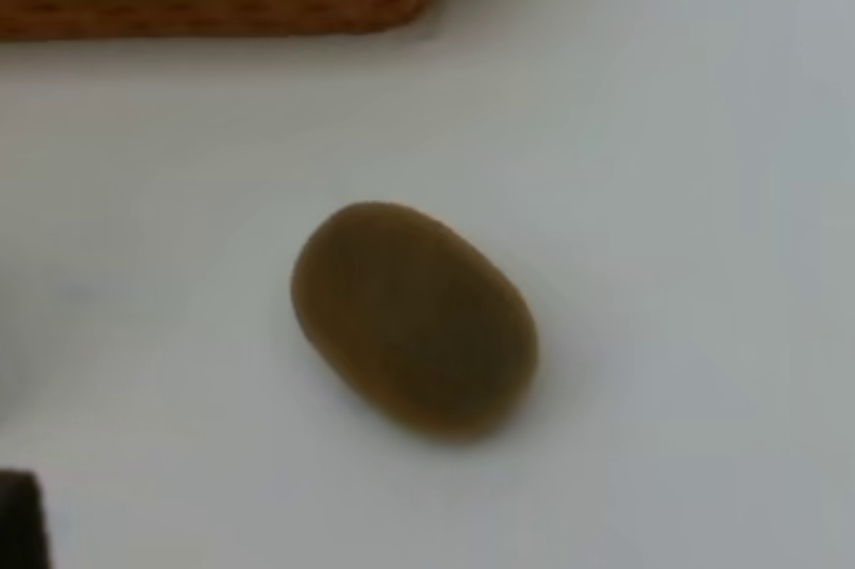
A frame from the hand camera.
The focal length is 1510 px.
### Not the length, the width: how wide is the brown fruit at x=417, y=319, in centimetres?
5 centimetres.

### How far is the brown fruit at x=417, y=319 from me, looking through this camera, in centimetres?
42 centimetres.

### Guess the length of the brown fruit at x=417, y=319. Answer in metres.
0.08 metres.

